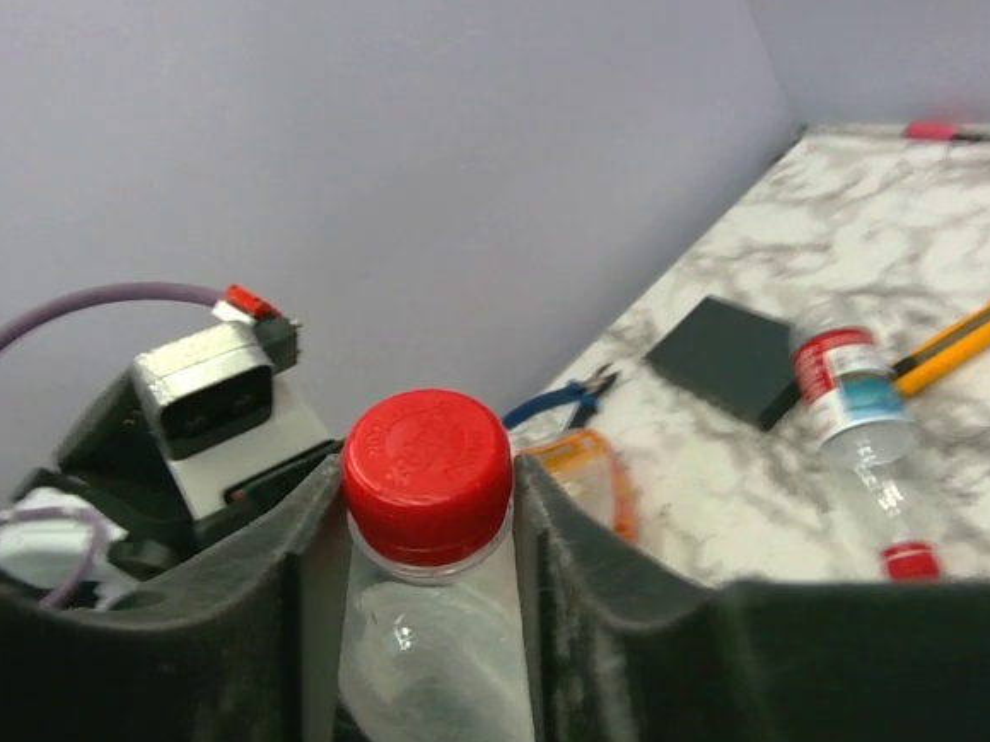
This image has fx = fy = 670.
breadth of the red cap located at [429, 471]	31 mm
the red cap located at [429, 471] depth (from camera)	122 mm
